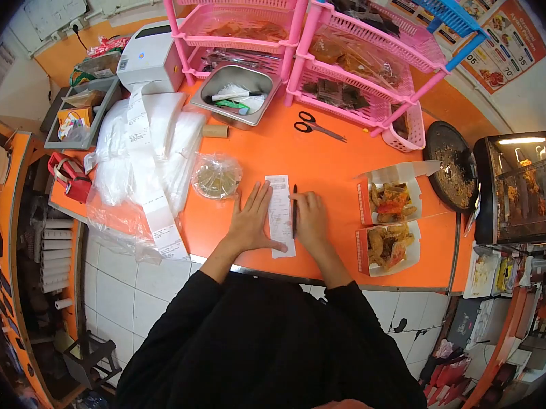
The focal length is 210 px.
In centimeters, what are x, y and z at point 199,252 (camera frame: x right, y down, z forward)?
(-17.2, 11.2, 45.9)

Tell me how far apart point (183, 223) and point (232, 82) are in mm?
391

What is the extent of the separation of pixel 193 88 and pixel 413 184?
692 millimetres

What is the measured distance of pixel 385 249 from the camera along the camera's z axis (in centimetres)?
44.8

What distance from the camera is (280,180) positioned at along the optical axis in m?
0.50

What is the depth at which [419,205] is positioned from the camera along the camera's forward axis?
0.48 meters

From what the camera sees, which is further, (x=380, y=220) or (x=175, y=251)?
(x=380, y=220)

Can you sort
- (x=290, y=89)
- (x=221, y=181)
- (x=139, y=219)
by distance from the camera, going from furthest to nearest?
(x=290, y=89)
(x=139, y=219)
(x=221, y=181)

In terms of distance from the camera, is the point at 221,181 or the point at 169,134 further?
the point at 169,134

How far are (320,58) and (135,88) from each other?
1.567ft

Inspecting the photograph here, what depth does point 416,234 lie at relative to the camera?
47.7 centimetres

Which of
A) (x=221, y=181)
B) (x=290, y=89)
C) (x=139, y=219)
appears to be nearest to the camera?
(x=221, y=181)

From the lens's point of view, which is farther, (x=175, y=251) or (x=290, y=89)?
(x=290, y=89)

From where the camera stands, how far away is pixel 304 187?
1.650 feet

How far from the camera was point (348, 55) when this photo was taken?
14.56 inches

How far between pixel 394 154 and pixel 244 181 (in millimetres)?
458

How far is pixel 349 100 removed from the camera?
0.54 m

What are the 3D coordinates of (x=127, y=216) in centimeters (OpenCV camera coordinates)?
(-36.2, 3.0, 42.9)

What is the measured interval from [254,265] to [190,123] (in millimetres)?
382

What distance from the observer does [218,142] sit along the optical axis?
500 mm

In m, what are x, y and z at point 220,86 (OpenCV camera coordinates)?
(-0.140, -0.317, 0.486)

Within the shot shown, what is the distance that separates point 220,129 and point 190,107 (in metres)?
0.12

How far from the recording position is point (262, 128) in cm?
51.9
